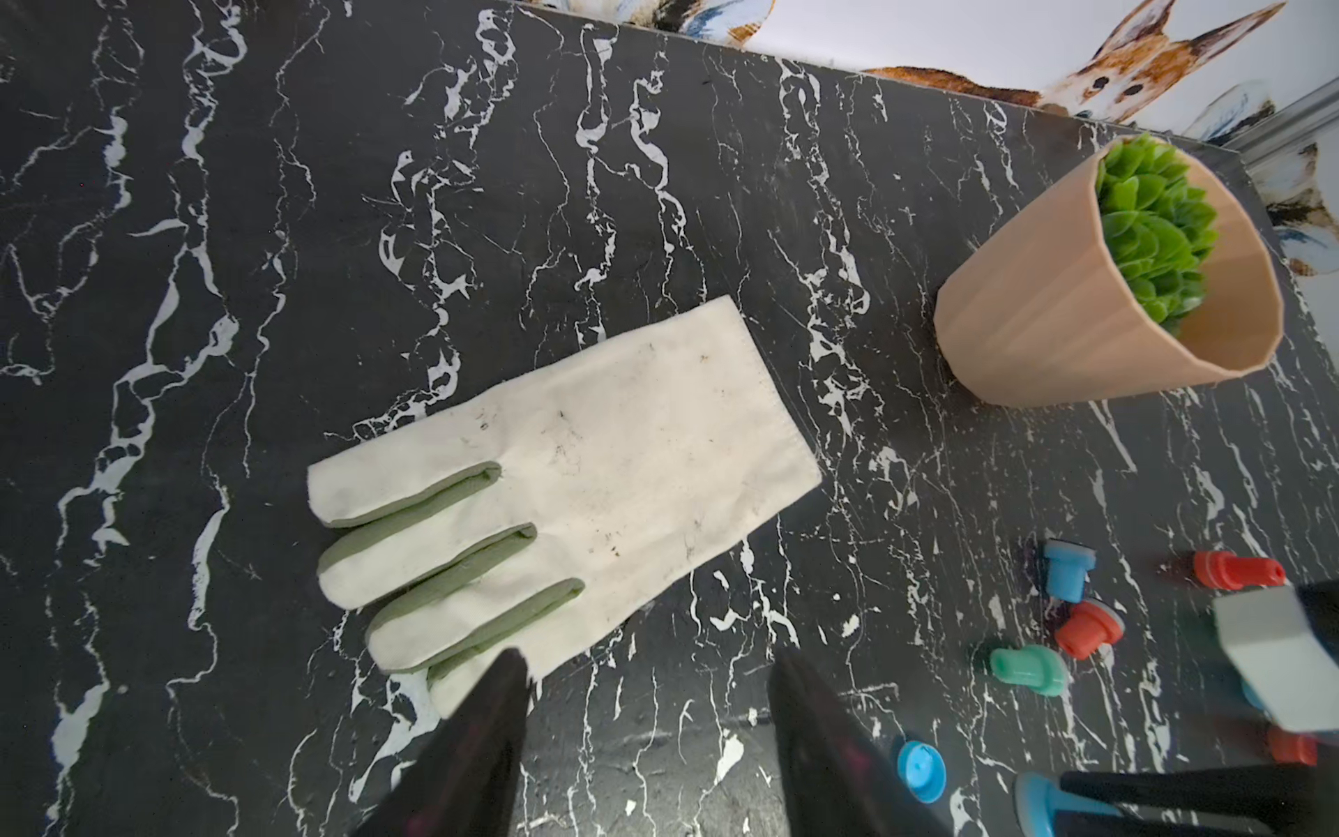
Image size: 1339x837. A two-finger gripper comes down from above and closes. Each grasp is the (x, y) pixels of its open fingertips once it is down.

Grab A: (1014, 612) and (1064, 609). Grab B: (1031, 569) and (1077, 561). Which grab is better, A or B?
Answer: B

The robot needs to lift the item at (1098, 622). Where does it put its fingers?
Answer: [[1039, 524], [1091, 663]]

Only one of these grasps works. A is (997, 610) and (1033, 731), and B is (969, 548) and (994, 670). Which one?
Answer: A

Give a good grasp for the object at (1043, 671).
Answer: [[1006, 626], [1024, 711]]

